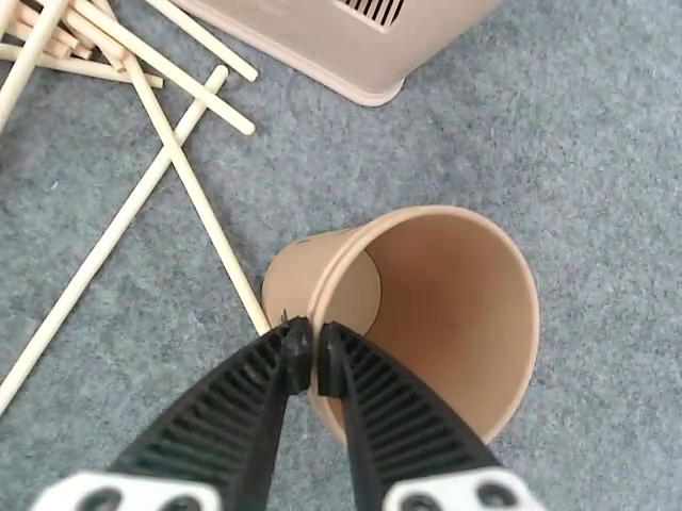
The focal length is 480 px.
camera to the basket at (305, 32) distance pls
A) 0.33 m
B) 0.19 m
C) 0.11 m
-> B
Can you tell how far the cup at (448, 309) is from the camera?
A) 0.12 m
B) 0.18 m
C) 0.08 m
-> B
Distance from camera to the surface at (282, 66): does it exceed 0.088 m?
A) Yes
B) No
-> A
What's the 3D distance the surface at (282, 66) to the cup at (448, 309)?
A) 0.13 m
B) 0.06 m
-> A
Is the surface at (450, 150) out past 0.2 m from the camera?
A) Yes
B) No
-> A
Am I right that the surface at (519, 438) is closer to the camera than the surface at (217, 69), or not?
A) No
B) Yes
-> A
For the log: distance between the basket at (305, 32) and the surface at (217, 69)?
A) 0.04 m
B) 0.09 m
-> A
